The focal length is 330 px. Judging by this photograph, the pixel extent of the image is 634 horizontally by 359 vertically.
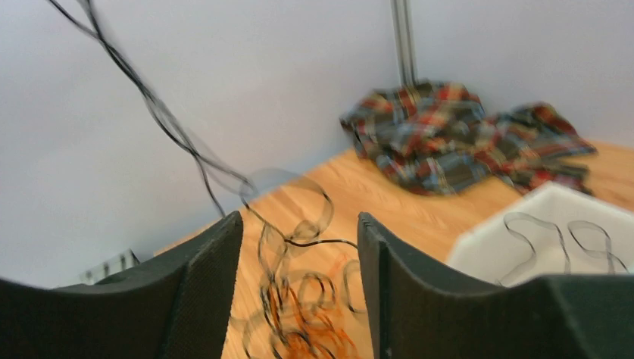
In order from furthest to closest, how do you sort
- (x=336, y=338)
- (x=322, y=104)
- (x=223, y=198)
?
(x=322, y=104), (x=223, y=198), (x=336, y=338)

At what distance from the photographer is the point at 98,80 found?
1.654 ft

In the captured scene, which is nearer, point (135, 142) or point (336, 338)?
point (336, 338)

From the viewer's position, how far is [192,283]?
0.086 meters

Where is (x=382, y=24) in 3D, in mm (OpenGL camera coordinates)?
(150, 352, -737)

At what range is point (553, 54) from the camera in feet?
1.759

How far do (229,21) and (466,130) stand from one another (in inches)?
18.76

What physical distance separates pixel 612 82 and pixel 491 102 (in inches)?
7.86

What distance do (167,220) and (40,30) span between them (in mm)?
355

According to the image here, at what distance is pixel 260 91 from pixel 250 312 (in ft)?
1.356

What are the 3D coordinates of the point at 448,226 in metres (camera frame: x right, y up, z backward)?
(0.188, -0.066, -0.465)

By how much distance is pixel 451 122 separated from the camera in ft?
2.055

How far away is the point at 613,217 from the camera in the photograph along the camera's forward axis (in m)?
0.318

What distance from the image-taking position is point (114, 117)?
0.531 meters

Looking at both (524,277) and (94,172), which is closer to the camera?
(524,277)

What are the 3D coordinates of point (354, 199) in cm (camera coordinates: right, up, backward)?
(6.5, -3.5, -57.6)

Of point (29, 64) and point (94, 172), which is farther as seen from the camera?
point (94, 172)

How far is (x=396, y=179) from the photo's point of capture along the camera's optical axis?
567 mm

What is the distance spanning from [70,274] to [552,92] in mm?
914

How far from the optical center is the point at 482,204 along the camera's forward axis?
0.484 metres

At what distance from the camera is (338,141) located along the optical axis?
78.2 cm

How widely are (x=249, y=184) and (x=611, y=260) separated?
579mm

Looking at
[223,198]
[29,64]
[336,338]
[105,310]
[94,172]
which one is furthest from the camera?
[223,198]
